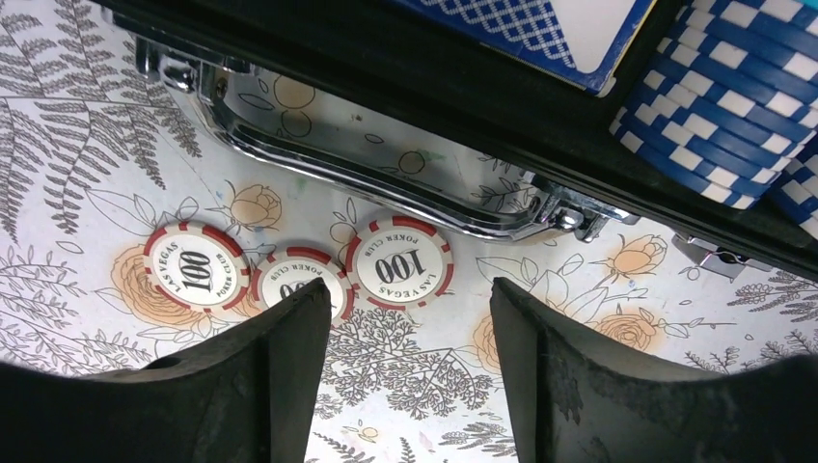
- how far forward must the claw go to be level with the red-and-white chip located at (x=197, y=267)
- 0.010 m
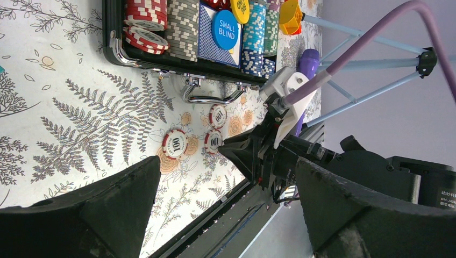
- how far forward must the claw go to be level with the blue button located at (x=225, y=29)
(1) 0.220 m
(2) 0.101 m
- (1) 0.220 m
